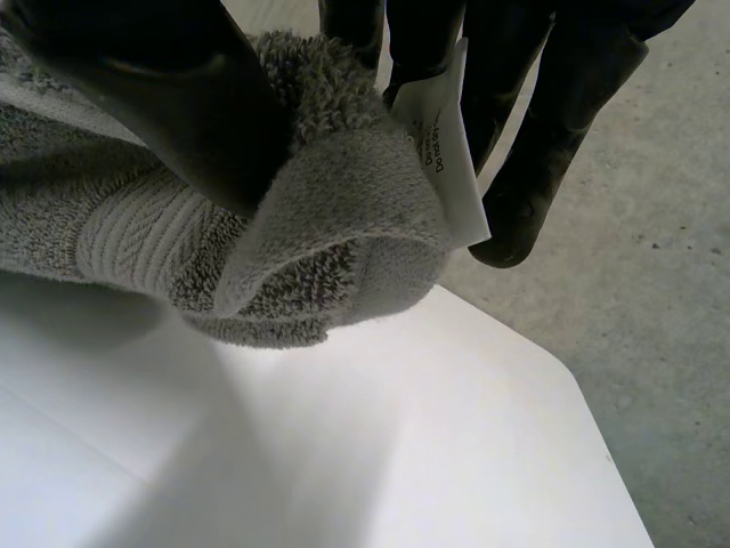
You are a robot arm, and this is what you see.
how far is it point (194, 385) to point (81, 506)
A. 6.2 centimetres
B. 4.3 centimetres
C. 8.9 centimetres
C.
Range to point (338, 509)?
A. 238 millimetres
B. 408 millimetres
A.
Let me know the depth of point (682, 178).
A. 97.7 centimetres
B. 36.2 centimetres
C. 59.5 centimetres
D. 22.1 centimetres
C.
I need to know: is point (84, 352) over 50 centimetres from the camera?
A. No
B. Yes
A.
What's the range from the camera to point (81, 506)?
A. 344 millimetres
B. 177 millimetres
B.
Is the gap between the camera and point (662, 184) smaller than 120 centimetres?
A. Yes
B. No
A.
